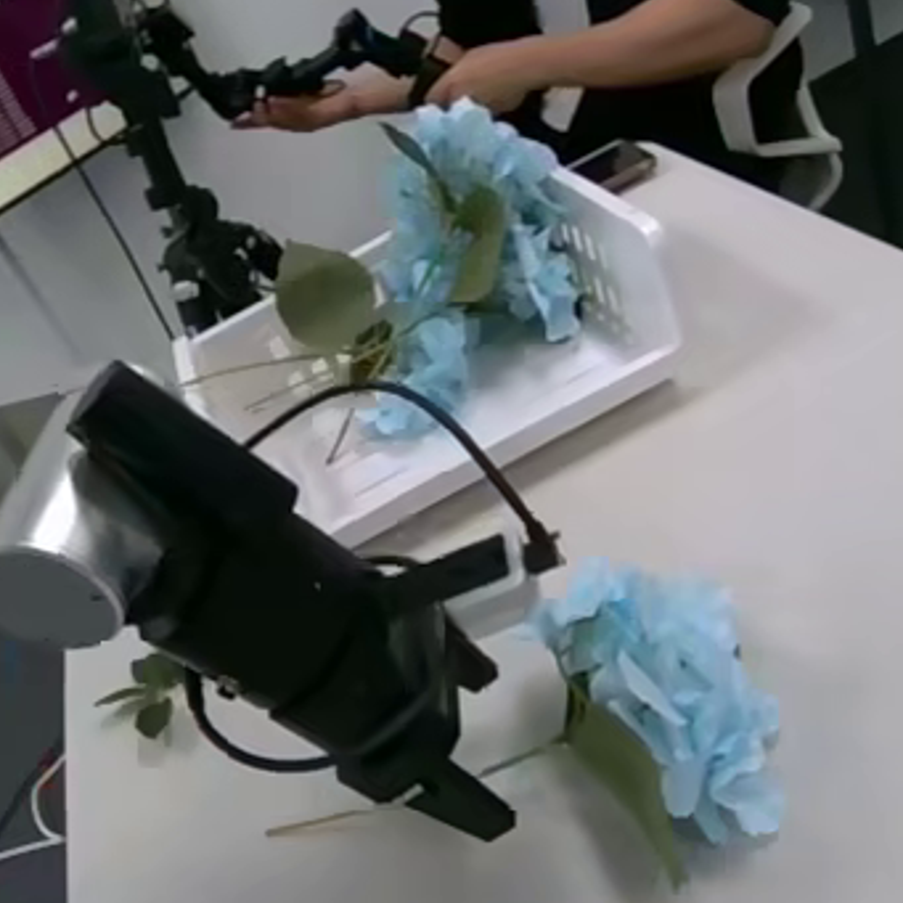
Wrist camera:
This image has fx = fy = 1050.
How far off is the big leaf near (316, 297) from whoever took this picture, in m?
0.929 m.
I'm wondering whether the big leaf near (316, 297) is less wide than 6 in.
Yes.
